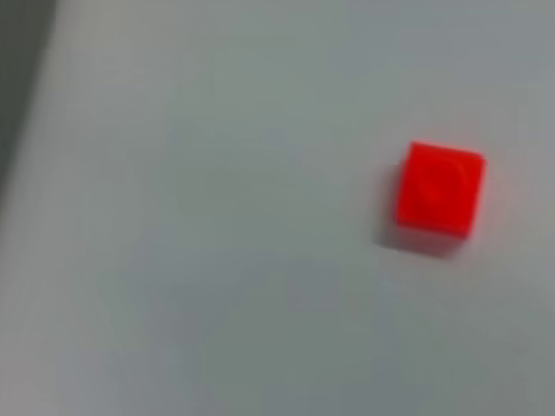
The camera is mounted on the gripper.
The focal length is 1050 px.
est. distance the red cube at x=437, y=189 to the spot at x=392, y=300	0.025 metres
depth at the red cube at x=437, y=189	0.210 metres
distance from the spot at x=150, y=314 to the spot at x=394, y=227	0.054 metres
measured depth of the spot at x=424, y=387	0.211 metres
